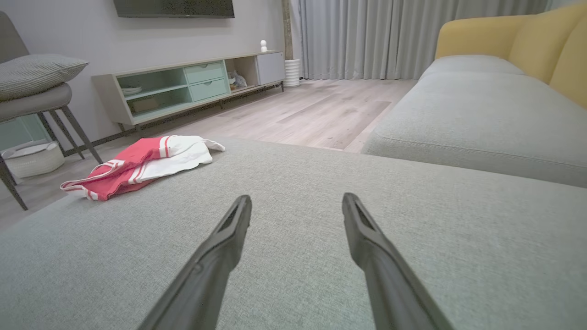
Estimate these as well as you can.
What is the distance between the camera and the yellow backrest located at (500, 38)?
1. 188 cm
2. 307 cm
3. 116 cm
1
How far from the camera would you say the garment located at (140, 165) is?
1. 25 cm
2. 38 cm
2
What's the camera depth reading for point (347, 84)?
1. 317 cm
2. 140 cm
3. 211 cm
1
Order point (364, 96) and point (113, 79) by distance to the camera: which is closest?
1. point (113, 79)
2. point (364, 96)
1
